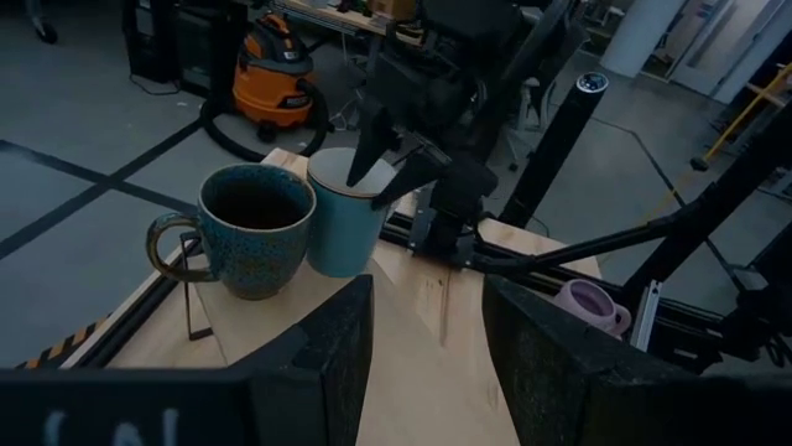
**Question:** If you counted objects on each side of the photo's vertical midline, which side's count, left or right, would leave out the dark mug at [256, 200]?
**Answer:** right

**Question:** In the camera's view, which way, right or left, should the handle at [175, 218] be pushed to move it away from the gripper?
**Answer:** left

